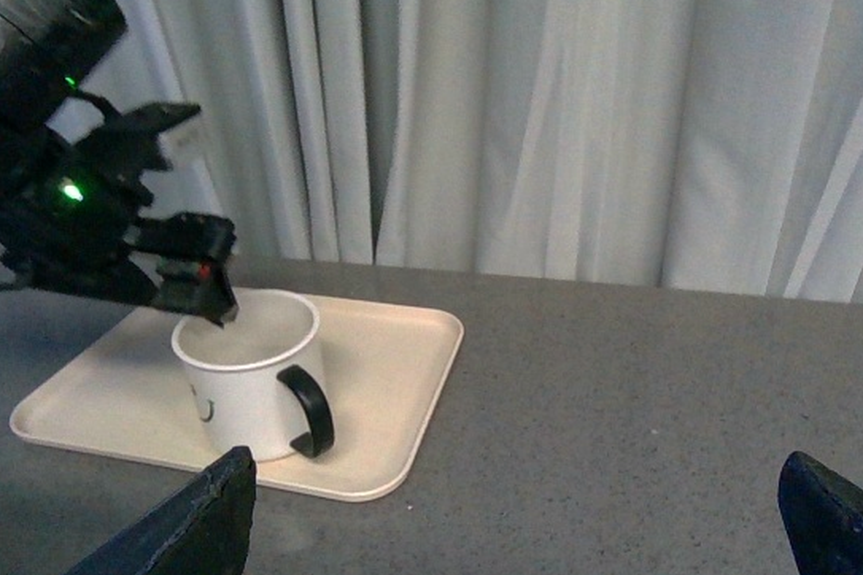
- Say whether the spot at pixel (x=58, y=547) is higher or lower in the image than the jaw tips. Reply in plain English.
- In the image, the spot at pixel (x=58, y=547) appears lower than the jaw tips.
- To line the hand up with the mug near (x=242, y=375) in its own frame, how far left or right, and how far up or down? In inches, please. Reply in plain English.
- Aligning the claw with the mug near (x=242, y=375) in the gripper's own frame takes 5.7 in to the left and 5.8 in down.
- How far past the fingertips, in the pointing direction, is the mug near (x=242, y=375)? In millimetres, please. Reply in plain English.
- The approach-axis offset between the TCP and the mug near (x=242, y=375) is 240 mm.
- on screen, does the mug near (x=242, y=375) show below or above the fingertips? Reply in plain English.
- In the 2D image, the mug near (x=242, y=375) is above the fingertips.
